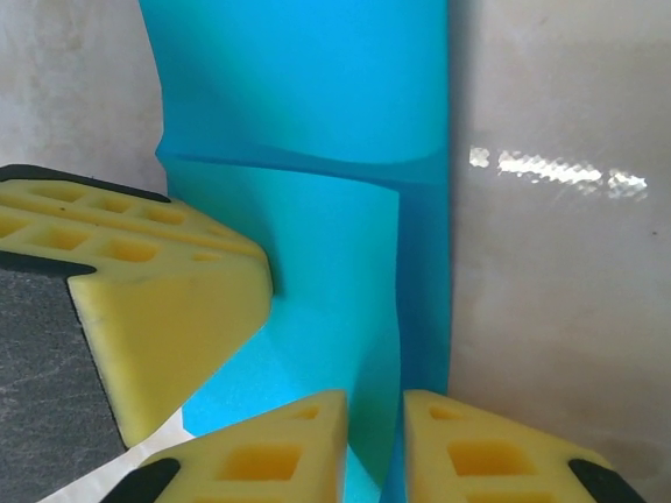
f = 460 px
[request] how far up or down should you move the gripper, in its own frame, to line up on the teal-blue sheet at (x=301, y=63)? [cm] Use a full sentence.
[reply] In the gripper's own frame, the vertical correction needed to align with the teal-blue sheet at (x=301, y=63) is 6.4 cm up.
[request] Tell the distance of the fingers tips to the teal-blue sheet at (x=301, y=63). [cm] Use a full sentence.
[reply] The straight-line distance between the gripper tips and the teal-blue sheet at (x=301, y=63) is 7.3 cm.
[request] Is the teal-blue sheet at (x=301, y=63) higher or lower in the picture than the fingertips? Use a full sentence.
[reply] The teal-blue sheet at (x=301, y=63) is higher in the picture.
